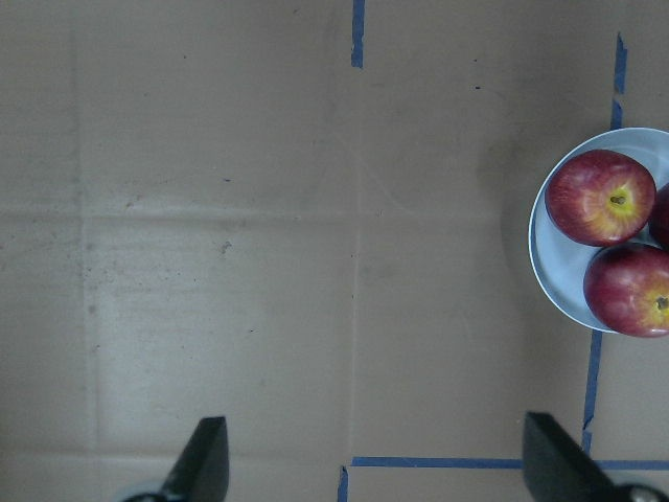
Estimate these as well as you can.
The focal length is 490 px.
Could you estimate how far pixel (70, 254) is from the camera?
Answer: Roughly 44.3 cm.
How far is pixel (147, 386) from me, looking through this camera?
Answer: Roughly 45.9 cm.
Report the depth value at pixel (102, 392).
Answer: Roughly 45.9 cm.
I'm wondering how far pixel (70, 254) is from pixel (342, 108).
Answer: Roughly 28.0 cm.
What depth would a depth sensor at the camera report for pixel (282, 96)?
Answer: Roughly 42.8 cm.
